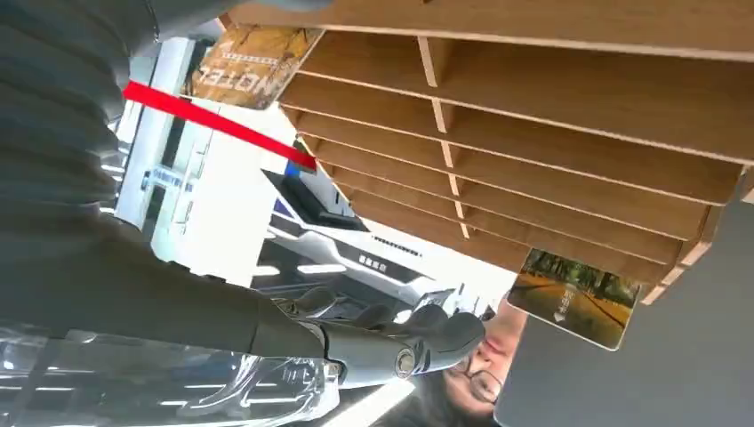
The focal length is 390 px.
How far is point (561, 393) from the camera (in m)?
0.254
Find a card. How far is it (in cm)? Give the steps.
Position in the image: (577, 297)
Endpoints: (561, 327), (585, 264)
Size in pixels = √((585 − 561)² + (327 − 264)²) = 67 px
Physical size ≈ 3.6 cm
Distance = focal length × physical size ÷ size in pixels = 390 × 3.6 ÷ 67 = 21.0 cm
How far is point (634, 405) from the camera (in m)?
0.242
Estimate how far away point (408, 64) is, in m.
0.152
